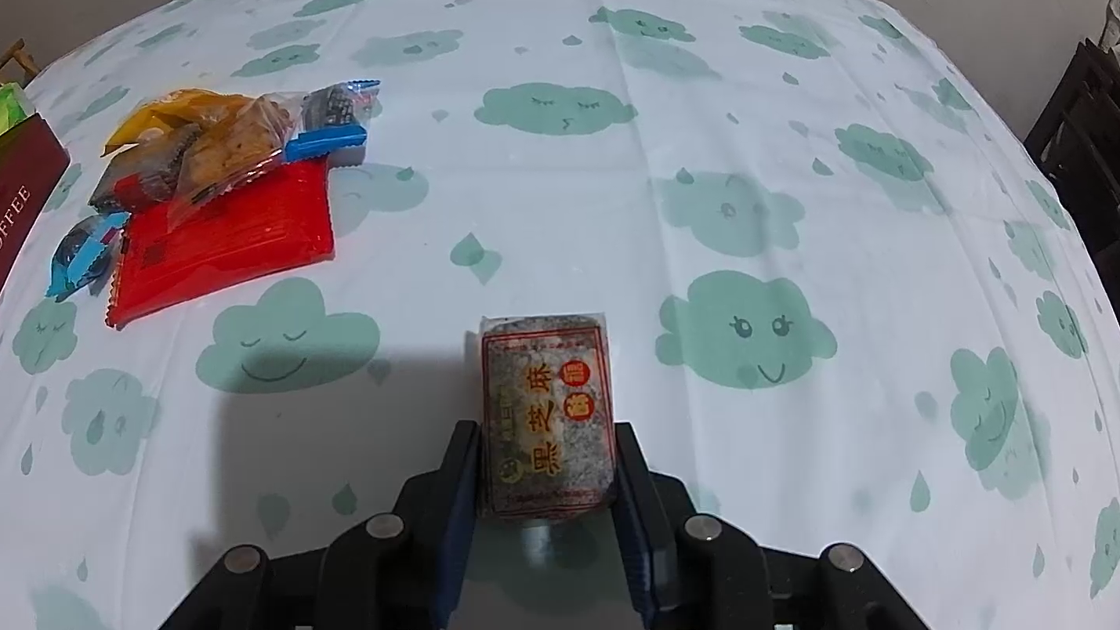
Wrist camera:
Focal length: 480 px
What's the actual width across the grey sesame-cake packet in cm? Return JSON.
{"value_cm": 3.0}

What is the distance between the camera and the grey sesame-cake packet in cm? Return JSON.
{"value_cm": 10.4}

